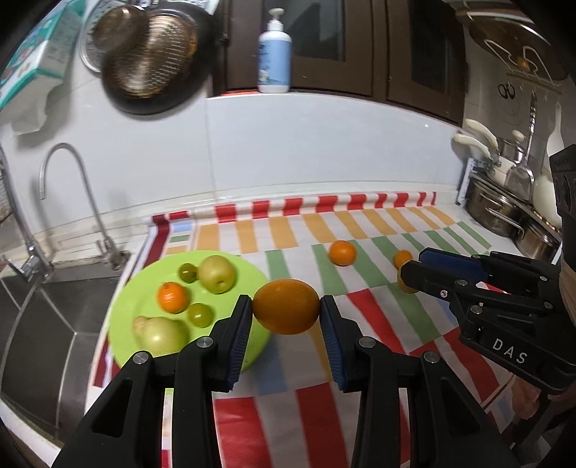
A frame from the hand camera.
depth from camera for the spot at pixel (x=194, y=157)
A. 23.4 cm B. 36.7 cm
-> B.
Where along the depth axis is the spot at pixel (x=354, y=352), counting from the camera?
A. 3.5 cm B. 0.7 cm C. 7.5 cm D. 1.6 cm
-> C.
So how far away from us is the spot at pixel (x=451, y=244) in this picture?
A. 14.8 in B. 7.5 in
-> A.
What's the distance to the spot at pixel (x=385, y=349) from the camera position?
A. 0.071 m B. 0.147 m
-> A.
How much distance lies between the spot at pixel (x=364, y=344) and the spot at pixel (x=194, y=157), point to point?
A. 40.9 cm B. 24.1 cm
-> A.
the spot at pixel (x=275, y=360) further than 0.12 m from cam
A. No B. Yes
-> B.
